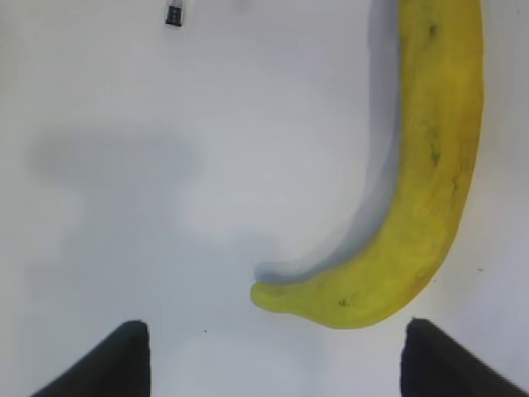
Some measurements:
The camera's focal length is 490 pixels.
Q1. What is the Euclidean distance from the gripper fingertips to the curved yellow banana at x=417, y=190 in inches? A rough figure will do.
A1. 5 inches

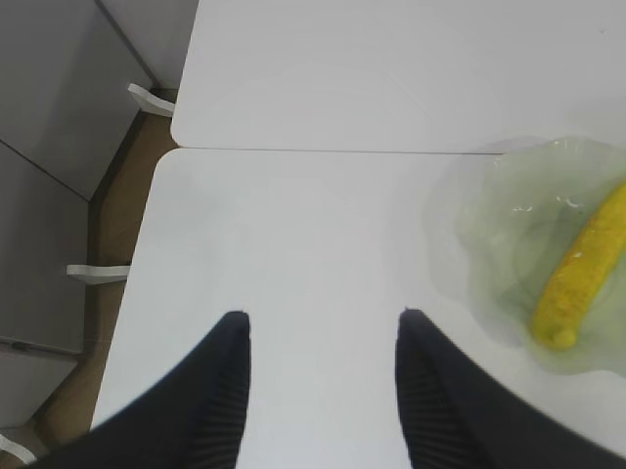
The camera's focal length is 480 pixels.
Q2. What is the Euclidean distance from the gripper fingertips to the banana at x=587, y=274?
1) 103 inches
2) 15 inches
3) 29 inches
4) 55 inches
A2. 2

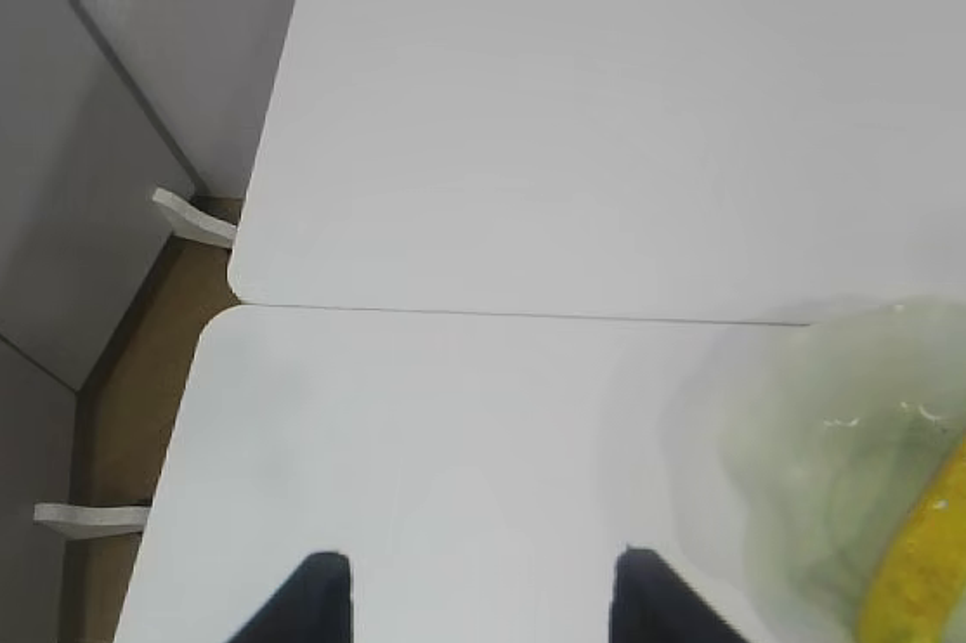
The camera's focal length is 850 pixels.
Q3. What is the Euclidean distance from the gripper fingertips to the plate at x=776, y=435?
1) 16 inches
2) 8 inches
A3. 1

